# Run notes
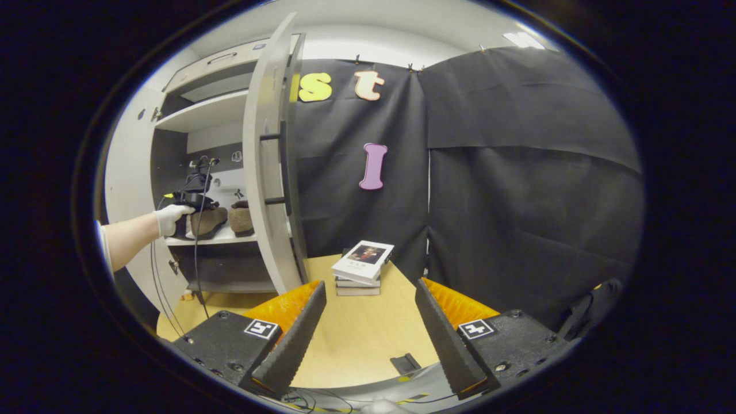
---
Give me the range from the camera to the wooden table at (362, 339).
It's about 42.3 cm away.
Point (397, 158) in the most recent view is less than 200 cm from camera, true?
Yes.
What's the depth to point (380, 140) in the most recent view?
104.8 cm from the camera.
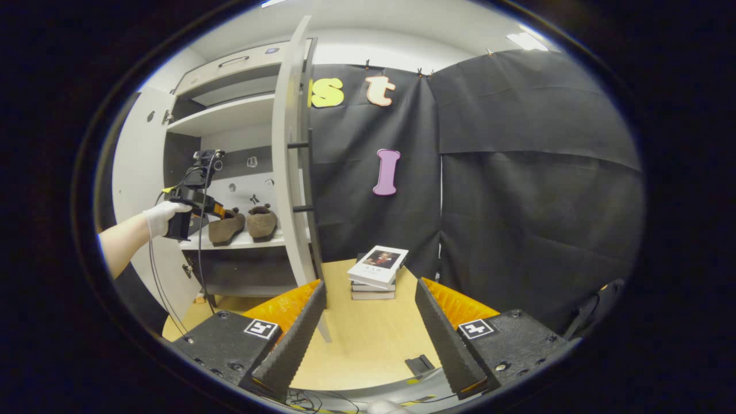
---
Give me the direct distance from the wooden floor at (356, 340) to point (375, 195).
Roughly 87.5 cm in a straight line.
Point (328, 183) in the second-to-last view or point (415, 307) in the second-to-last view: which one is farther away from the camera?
Point (328, 183) in the second-to-last view, it's more distant.
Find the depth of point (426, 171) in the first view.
The camera is 117.2 cm from point (426, 171) in the first view.
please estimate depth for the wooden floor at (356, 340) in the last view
That's 43.1 cm.
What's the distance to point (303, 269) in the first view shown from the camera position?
About 50.8 cm from the camera.
